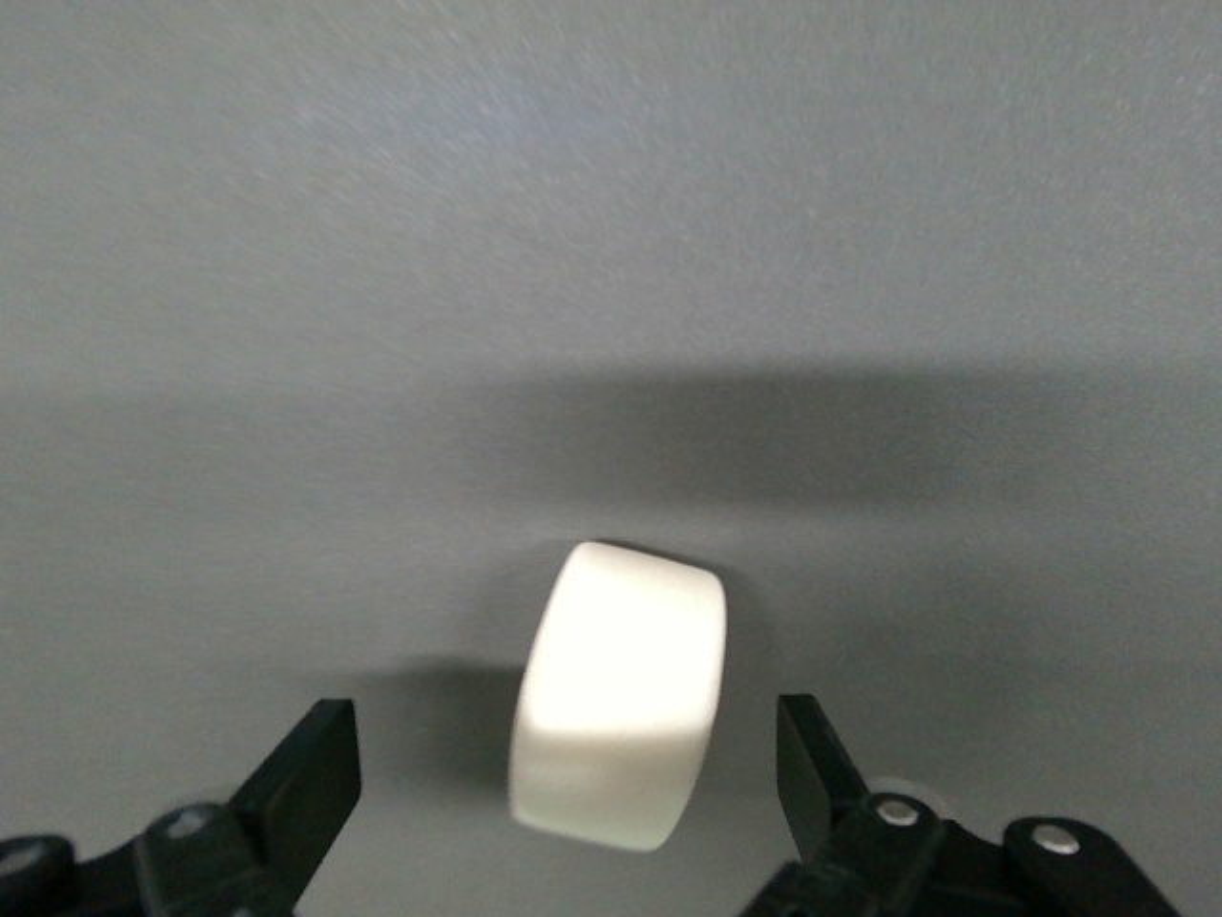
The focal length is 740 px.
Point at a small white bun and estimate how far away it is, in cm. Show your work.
Location: (621, 688)
Edges: (583, 839), (654, 554)
Size in the image = √((654 − 583)² + (839 − 554)²) = 294 px
Actual size ≈ 5.9 cm
Depth = focal length × actual size ÷ size in the image = 740 × 5.9 ÷ 294 = 14.9 cm
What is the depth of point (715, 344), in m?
0.15
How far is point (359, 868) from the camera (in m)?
0.19
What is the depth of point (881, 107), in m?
0.14
